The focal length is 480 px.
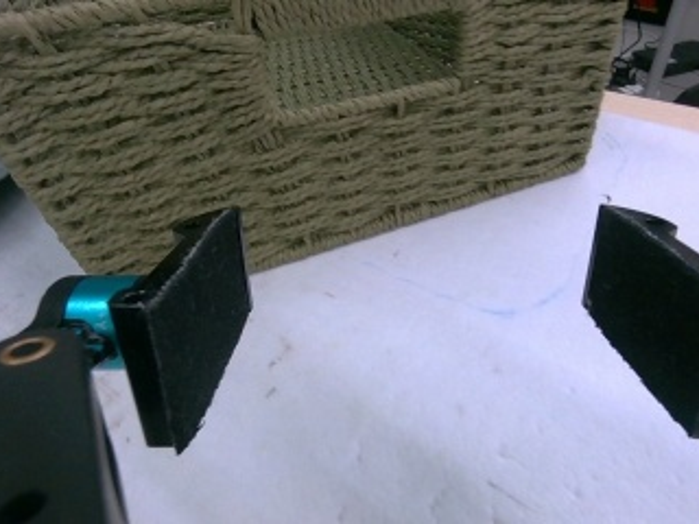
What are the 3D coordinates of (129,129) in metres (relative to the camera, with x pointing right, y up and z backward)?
(-0.077, 0.047, -0.172)

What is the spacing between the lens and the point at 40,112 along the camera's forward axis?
16.0 cm

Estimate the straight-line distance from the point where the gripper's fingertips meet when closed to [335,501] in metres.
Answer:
0.084

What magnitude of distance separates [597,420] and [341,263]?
0.414 ft

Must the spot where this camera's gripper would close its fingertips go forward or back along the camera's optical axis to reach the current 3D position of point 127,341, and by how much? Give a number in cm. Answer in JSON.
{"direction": "back", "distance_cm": 4.0}

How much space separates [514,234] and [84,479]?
0.711ft

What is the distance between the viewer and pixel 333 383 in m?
0.183

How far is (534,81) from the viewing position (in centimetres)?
21.6

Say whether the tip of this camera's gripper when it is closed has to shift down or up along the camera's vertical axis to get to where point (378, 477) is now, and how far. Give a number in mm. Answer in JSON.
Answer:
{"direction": "down", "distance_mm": 65}

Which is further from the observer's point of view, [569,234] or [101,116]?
[569,234]

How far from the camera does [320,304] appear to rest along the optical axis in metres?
0.212

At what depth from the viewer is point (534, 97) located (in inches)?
8.74

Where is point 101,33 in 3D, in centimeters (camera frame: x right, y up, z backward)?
(-7.7, 7.1, -15.1)

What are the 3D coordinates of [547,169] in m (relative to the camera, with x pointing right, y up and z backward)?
(0.108, 0.051, -0.253)

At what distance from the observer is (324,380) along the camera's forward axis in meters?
0.184

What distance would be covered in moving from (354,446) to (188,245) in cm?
10.7

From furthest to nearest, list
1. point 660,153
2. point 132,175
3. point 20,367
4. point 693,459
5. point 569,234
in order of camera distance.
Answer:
point 660,153, point 569,234, point 132,175, point 693,459, point 20,367

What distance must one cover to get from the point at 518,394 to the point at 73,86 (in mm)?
184

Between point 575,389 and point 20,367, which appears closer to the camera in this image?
point 20,367

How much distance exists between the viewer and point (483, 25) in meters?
0.188

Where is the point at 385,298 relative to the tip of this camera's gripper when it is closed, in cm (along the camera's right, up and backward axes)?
(0.0, -1.0, -10.0)

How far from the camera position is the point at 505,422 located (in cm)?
16.4

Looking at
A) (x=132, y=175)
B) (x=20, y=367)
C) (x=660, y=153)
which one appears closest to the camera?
(x=20, y=367)

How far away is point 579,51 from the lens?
0.213 m

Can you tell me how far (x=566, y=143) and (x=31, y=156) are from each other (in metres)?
0.241

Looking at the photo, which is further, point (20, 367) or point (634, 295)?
point (634, 295)

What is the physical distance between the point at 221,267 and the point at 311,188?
0.396 feet
